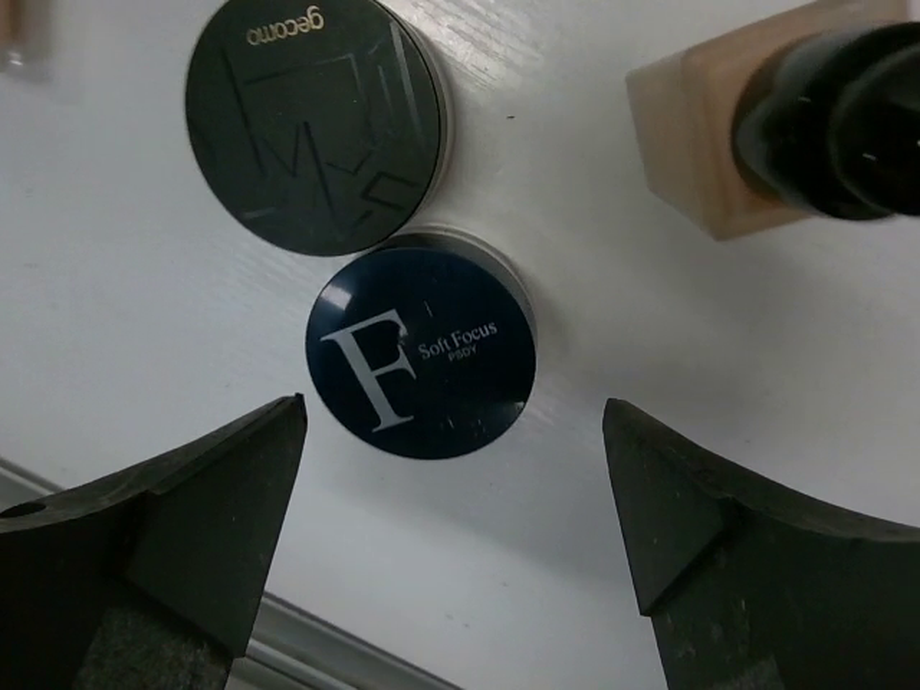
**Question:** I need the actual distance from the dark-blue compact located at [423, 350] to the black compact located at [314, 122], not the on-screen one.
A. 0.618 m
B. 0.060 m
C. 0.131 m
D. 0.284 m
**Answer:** B. 0.060 m

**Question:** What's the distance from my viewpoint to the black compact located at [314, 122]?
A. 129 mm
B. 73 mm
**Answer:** A. 129 mm

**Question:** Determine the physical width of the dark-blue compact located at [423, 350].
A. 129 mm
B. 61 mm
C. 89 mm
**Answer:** B. 61 mm

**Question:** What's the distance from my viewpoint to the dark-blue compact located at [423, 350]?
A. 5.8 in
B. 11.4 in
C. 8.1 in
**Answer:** A. 5.8 in

